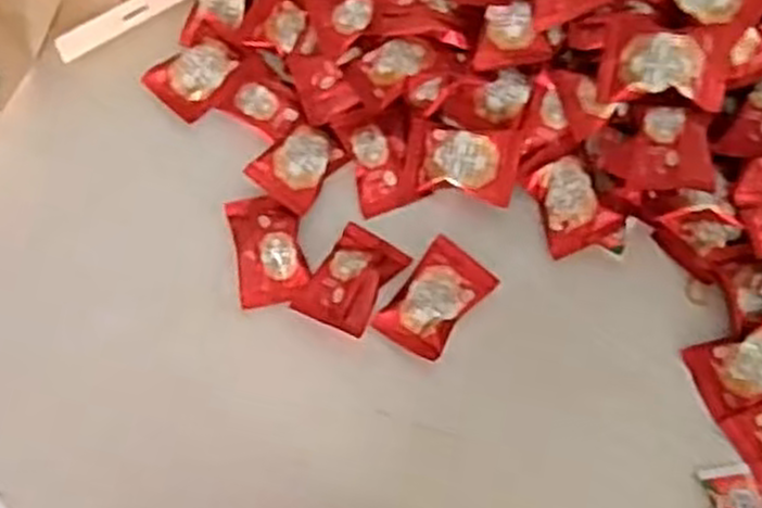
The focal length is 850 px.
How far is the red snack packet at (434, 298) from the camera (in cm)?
58.4
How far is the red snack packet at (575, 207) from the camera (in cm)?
59.3
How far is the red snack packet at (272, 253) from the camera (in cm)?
60.1
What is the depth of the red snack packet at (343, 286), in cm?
59.1
